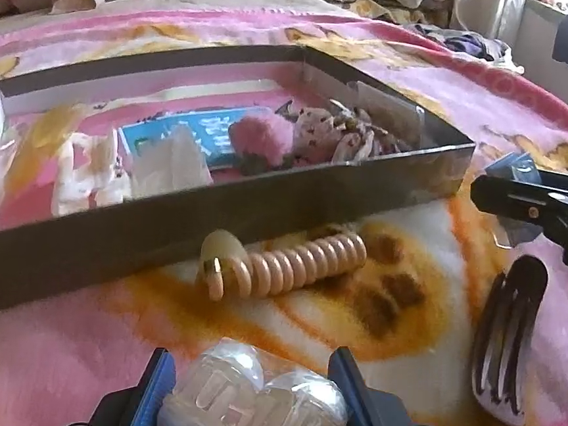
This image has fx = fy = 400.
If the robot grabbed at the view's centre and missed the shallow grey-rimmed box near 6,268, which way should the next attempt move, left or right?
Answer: left
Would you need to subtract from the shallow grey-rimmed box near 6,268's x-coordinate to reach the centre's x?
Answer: no
